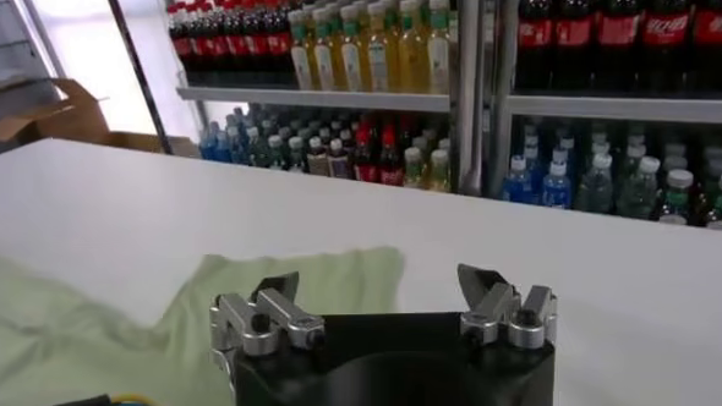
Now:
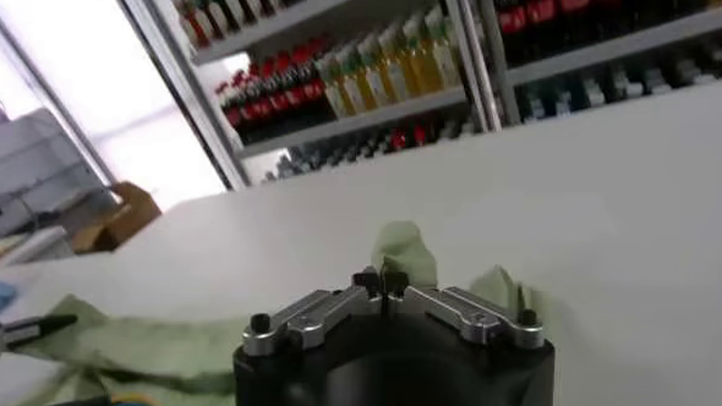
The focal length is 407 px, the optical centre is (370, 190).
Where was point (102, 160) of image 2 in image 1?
[52, 47]
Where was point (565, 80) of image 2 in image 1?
[573, 123]
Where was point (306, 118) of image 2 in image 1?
[264, 75]
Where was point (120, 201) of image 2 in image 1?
[64, 97]
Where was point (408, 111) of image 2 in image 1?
[382, 106]
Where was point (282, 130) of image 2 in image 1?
[234, 80]
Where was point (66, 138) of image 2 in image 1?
[14, 9]
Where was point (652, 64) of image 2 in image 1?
[678, 138]
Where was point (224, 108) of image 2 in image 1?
[172, 32]
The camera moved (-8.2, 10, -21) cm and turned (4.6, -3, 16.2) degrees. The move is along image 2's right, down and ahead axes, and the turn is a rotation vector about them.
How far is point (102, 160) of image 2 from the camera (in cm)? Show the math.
In image 1: (52, 47)
Lens distortion: small
Corrected for the turn = (52, 47) rotated by (-4.6, 3, -16.2) degrees = (68, 173)
Shift in x = 68 - 102 = -34 px
Pixels from centre = 68 - 370 = -302 px
Depth = (focal length * move right - pixels from centre * move ahead) / shift = (407 * (-8.2) - (-302) * (-21)) / (-34) = (-3337.4 - 6342) / (-34) = -9679.4 / (-34) = 284.7 cm
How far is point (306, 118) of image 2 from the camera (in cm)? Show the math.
In image 1: (264, 75)
Lens distortion: small
Corrected for the turn = (264, 75) rotated by (-4.6, 3, -16.2) degrees = (265, 140)
Shift in x = 265 - 306 = -41 px
Pixels from centre = 265 - 370 = -105 px
Depth = (focal length * move right - pixels from centre * move ahead) / shift = (407 * (-8.2) - (-105) * (-21)) / (-41) = (-3337.4 - 2205) / (-41) = -5542.4 / (-41) = 135.2 cm
